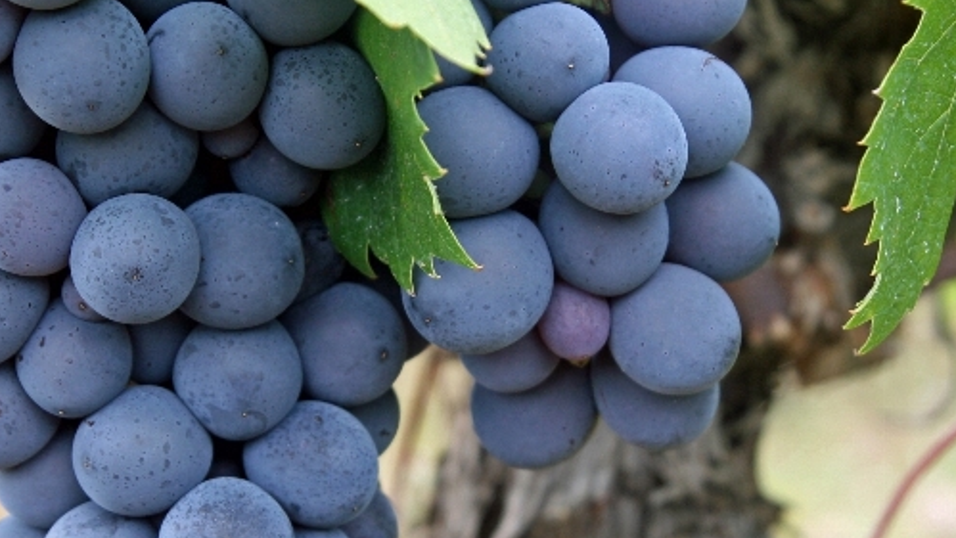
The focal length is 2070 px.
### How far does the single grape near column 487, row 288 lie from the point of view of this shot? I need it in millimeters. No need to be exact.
244 millimeters.

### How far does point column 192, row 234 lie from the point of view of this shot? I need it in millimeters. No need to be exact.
239 millimeters.

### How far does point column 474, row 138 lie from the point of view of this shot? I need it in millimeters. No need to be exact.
241 millimeters.

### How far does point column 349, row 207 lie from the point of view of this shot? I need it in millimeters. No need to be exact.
250 millimeters.

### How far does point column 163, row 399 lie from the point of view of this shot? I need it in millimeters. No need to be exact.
245 millimeters.

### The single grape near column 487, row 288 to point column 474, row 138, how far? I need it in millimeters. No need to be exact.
18 millimeters.

